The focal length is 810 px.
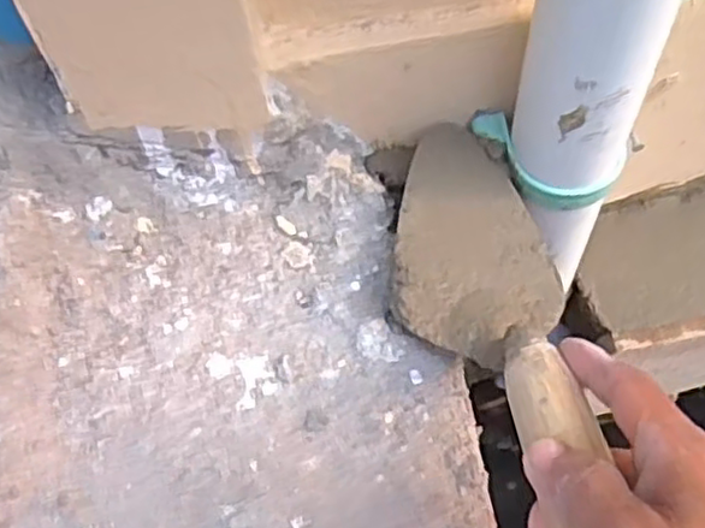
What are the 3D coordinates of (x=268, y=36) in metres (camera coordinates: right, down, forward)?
(-0.040, -0.109, 0.398)

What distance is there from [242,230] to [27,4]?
14.8 centimetres

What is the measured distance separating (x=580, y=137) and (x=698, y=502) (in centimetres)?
19.8

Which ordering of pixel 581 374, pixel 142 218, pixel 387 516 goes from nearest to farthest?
pixel 581 374 < pixel 387 516 < pixel 142 218

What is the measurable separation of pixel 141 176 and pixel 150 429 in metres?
0.13

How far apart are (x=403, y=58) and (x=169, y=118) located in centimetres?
12.0

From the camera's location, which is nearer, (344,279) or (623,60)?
(623,60)

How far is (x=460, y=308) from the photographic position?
1.335ft

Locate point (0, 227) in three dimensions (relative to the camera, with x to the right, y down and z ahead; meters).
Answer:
(-0.163, -0.016, 0.383)

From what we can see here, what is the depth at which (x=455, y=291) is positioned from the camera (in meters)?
0.41

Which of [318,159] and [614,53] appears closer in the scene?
[614,53]

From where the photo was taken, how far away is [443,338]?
0.39m

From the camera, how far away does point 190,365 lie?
39.7 centimetres

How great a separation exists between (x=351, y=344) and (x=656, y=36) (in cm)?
19.8

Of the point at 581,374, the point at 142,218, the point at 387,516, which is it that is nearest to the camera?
the point at 581,374

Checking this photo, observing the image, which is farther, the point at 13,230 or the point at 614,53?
the point at 13,230

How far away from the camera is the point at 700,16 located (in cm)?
42.2

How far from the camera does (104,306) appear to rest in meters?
0.40

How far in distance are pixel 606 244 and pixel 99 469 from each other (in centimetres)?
37.0

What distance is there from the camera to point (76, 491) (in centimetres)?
37.0

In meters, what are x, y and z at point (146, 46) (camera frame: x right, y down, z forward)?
(-0.089, -0.094, 0.357)

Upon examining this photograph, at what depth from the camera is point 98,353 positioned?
1.287 feet

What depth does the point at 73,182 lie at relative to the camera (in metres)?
0.41
